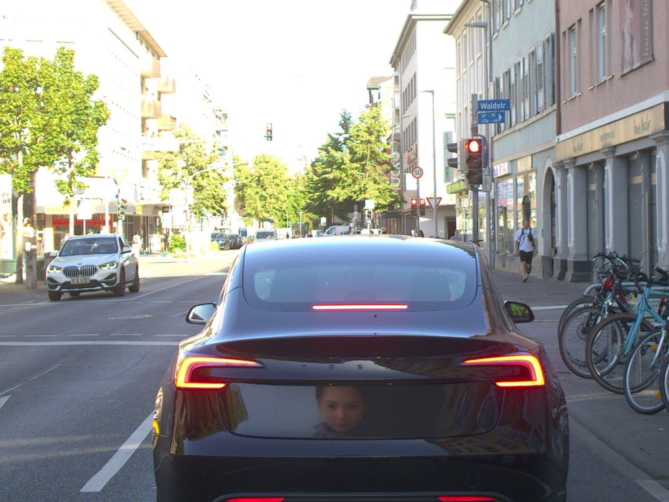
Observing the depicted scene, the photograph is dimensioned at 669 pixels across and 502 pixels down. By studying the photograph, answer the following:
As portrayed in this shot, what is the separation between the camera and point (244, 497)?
5.74 meters

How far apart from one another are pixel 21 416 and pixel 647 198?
22781 mm

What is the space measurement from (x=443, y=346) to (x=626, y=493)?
292 centimetres

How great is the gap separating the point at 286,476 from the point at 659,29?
2444 centimetres

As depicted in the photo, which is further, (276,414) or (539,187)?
(539,187)

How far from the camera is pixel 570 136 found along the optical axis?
39291 mm

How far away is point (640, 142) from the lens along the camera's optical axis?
30.7 metres

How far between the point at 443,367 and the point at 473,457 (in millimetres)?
376

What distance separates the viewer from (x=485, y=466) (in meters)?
5.67

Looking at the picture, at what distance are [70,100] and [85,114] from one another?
7.48m

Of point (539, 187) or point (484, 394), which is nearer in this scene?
point (484, 394)

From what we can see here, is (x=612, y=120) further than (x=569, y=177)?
No

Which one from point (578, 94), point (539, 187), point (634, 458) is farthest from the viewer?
point (539, 187)

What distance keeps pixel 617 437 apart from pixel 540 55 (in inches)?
1410

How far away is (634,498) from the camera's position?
7965mm

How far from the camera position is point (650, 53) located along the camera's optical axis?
29462mm

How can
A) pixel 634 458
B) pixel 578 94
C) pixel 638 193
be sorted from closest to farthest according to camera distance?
1. pixel 634 458
2. pixel 638 193
3. pixel 578 94

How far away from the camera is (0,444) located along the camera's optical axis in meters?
10.2

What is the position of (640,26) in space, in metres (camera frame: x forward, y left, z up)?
(30.39, -6.51, 4.75)

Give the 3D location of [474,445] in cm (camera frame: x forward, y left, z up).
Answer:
(569, -56, -77)

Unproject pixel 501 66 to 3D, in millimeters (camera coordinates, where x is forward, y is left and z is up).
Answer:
(56306, -6582, 7216)

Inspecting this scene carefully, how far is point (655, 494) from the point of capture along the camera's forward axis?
8050mm

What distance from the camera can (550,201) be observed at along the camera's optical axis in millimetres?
43792
